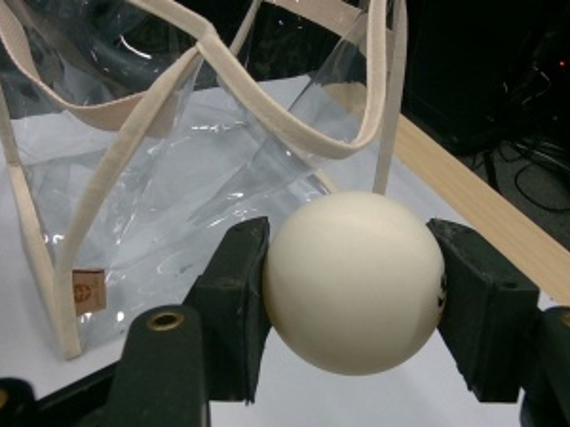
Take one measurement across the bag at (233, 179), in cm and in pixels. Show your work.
Real size: about 31.5 cm
Edge pixels: (10, 179), (386, 179)
Size in the image = 386 - 10 = 376 px
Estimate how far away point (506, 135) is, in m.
1.698
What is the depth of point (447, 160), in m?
0.509
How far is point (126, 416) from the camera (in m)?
0.048
